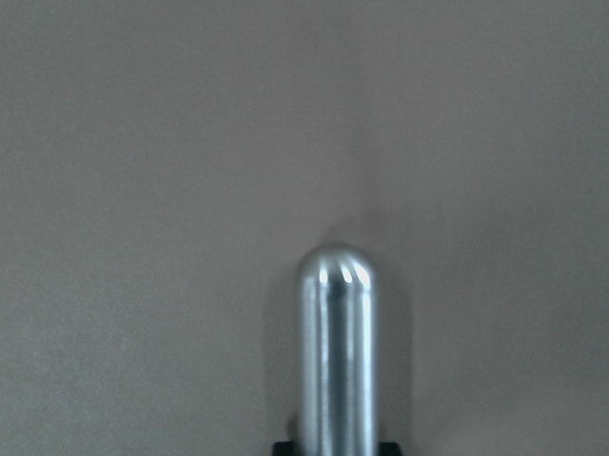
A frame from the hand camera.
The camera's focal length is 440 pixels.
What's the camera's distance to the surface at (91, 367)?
Around 0.156 m.

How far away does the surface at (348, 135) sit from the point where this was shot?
The surface at (348, 135) sits about 0.137 m away.

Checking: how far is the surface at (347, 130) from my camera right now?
0.136 m or so.

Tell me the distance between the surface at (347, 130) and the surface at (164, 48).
roughly 0.060 m

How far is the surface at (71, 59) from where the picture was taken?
Roughly 0.134 m.

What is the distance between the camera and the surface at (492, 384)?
I'd estimate 0.153 m.

